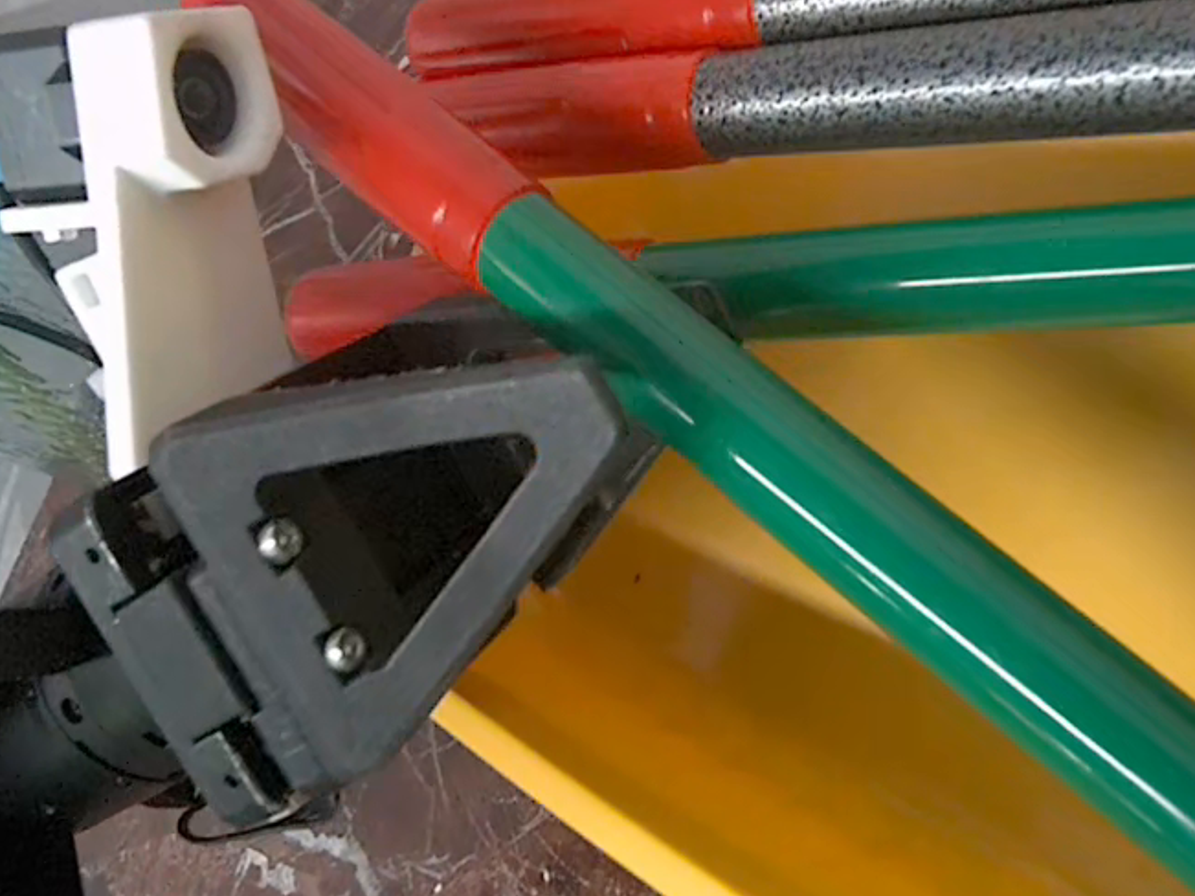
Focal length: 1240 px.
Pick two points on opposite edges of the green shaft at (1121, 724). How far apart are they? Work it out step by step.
Physical span ≈ 2.0 cm
Opposite edges: (1073, 787), (1158, 676)
Apparent span = sqrt((1158 - 1073)^2 + (787 - 676)^2) = 140 px
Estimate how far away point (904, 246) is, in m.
0.25
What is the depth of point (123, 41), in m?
0.23
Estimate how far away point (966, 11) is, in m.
0.26
